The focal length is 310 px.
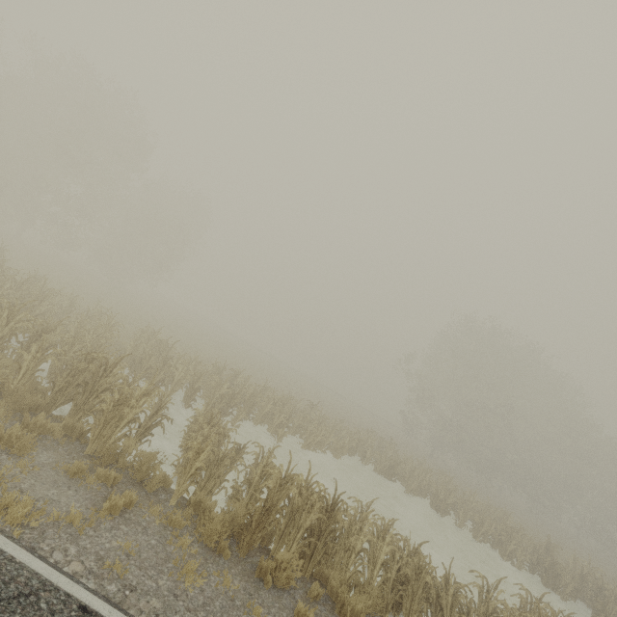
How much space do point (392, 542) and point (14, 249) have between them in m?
34.3

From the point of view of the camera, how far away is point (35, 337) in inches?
367

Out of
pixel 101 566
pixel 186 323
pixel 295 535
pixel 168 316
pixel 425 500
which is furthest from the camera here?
pixel 186 323

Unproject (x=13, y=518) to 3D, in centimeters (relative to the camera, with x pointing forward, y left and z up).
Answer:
(459, 439, -312)

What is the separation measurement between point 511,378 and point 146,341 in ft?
113

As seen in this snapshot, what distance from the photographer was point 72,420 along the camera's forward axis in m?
7.31

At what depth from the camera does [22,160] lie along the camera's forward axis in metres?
28.1

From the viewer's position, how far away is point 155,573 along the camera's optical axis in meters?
4.96

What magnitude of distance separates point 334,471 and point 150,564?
43.7 ft

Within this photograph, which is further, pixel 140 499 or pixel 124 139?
pixel 124 139

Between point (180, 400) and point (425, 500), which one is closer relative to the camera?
point (180, 400)

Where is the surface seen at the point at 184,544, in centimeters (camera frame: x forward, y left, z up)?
(568, 228, -434)

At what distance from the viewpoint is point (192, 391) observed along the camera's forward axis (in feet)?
42.5

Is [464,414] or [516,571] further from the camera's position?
[464,414]

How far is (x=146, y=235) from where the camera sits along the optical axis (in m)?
34.8

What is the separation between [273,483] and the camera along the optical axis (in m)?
6.92

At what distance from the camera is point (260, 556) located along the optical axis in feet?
21.5

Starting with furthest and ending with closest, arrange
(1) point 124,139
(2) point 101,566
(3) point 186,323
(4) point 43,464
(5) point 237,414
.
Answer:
(3) point 186,323
(1) point 124,139
(5) point 237,414
(4) point 43,464
(2) point 101,566

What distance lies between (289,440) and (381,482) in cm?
696

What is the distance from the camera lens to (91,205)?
3155cm
